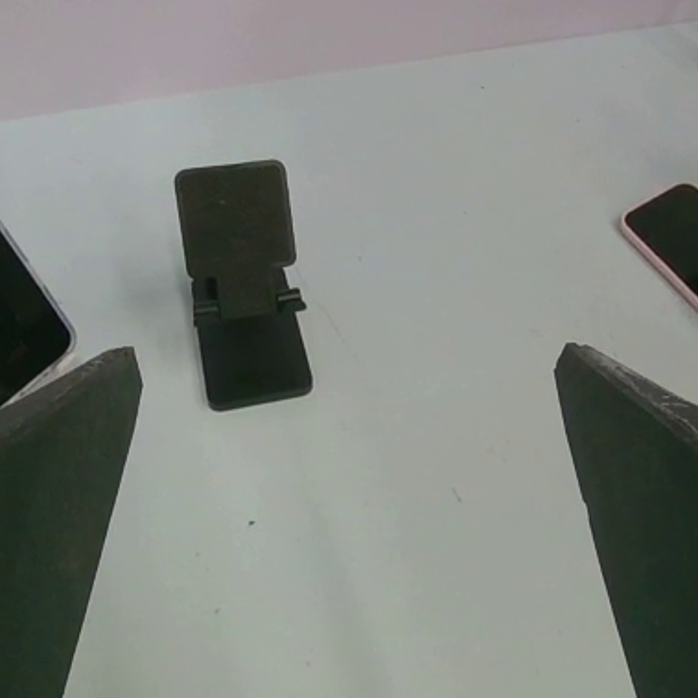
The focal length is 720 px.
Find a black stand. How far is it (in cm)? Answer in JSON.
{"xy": [234, 209], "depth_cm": 43.6}
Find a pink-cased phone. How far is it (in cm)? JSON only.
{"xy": [686, 291], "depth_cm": 55.5}
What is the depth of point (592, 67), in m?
0.780
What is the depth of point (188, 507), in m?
0.423
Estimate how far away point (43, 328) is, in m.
0.422
